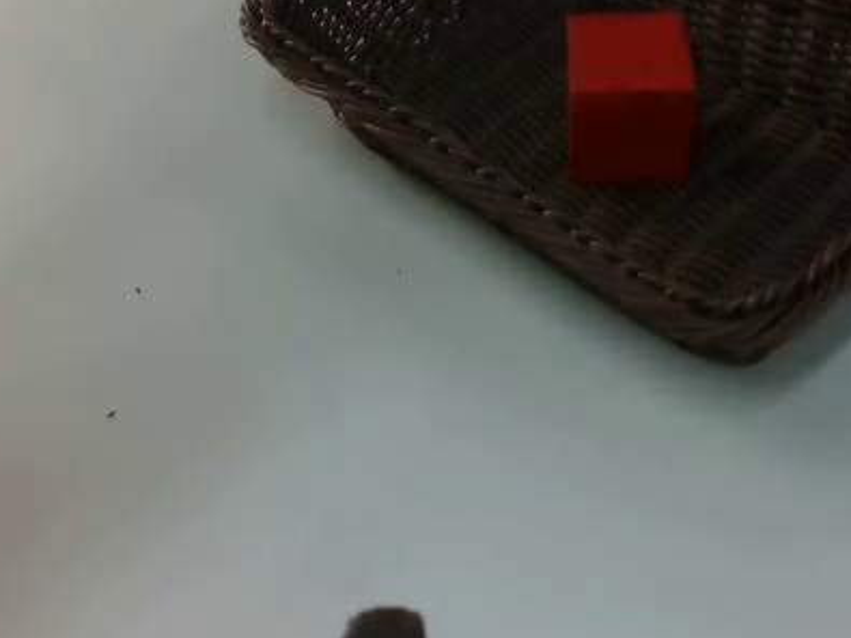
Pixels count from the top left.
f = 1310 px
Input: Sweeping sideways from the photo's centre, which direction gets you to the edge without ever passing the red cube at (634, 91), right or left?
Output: left
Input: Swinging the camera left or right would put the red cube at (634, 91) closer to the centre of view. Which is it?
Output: right
